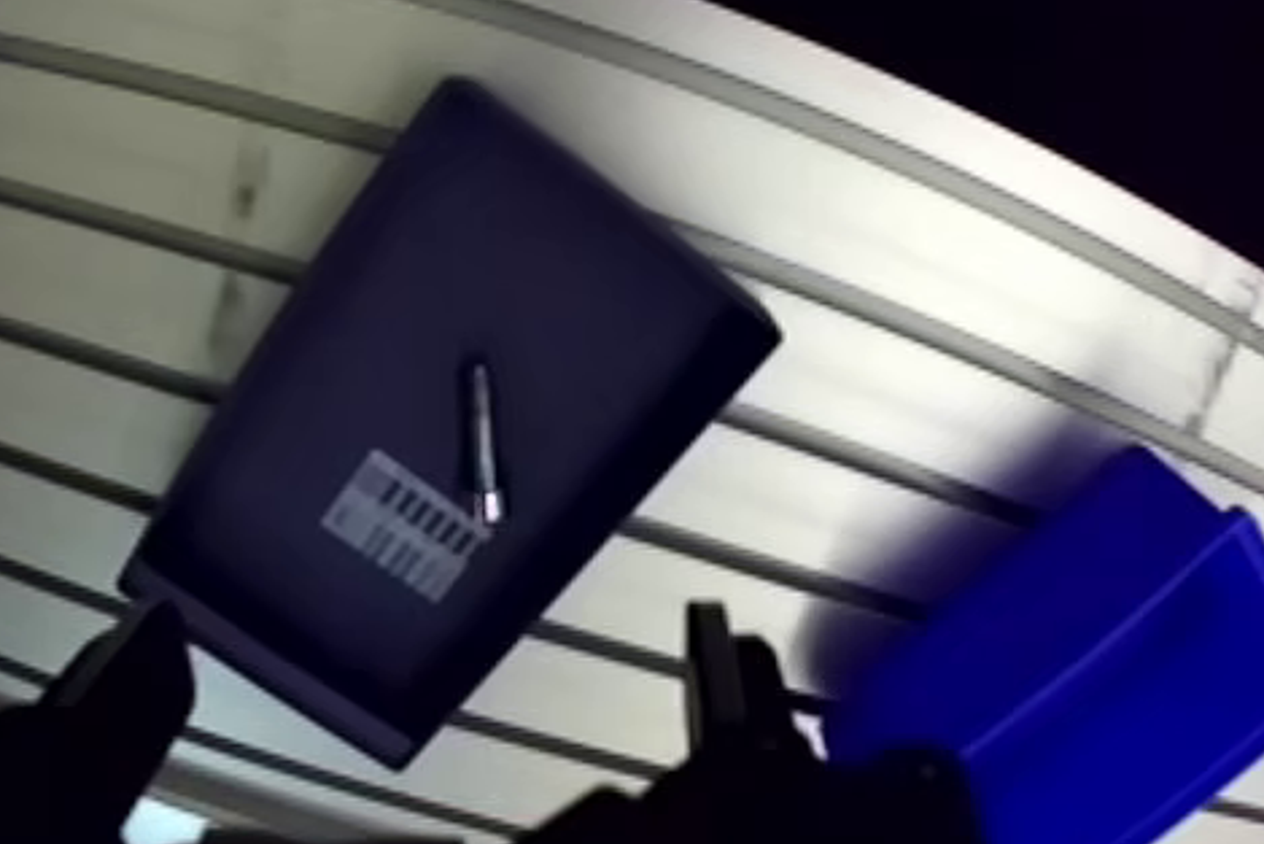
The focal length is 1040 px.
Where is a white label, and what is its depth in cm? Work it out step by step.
Position in the image: (394, 521)
Endpoints: (347, 486), (461, 568)
Apparent span = √((461 - 347)² + (568 - 486)²) = 140 px
Physical span ≈ 4.9 cm
Depth = focal length · physical span / apparent span = 1040 · 4.9 / 140 = 36.4 cm
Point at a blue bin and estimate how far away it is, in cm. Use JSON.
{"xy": [1092, 721], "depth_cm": 38.2}
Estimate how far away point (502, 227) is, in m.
0.31
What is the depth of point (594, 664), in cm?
38.3
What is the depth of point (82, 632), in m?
0.38
